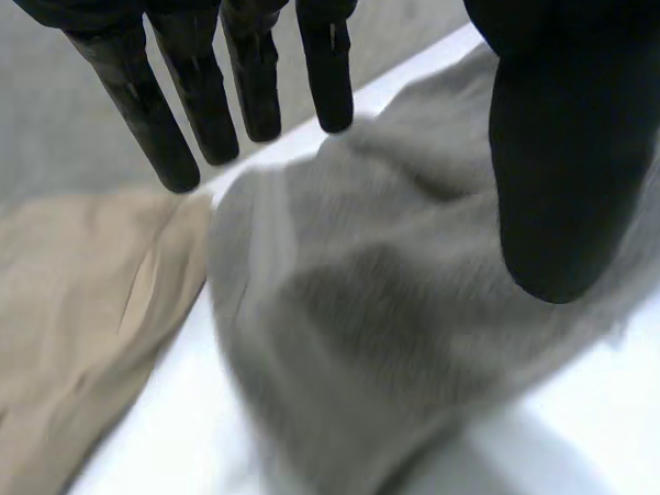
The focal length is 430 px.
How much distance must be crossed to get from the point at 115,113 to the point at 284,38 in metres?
0.281

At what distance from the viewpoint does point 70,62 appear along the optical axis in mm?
587

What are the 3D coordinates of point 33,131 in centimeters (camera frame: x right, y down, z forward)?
(-41.2, -16.2, 59.5)

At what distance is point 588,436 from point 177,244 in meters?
0.306

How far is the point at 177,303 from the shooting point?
32.9cm

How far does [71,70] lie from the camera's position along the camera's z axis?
59.0 cm

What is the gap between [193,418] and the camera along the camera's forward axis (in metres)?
0.248

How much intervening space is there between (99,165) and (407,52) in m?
0.547

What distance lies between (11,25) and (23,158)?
169 mm

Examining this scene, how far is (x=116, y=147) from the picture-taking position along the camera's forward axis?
64.0cm

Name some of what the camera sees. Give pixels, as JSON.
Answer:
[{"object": "towel", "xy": [56, 312]}]

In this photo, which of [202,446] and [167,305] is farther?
[167,305]

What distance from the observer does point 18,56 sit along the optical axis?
1.851 feet

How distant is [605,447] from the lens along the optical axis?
192 mm

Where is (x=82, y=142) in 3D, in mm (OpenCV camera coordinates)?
(-358, -153, 621)

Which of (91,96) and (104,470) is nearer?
(104,470)

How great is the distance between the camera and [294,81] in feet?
2.324

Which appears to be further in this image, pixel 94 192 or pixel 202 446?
pixel 94 192
